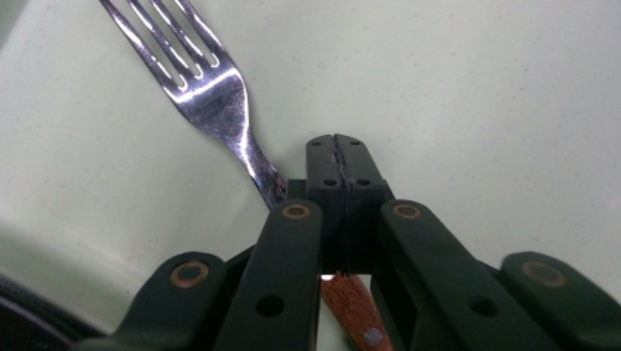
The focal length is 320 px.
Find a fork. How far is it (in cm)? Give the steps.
Location: (204, 88)
Endpoints: (179, 109), (236, 68)
Size in the image = √((236 - 179)² + (109 - 68)²) = 70 px
Actual size ≈ 2.4 cm
Distance = focal length · actual size / size in the image = 320 · 2.4 / 70 = 11.0 cm
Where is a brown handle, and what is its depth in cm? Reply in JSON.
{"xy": [346, 296], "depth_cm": 9.8}
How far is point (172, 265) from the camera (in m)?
0.06
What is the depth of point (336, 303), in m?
0.10
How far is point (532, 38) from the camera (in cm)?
11.2
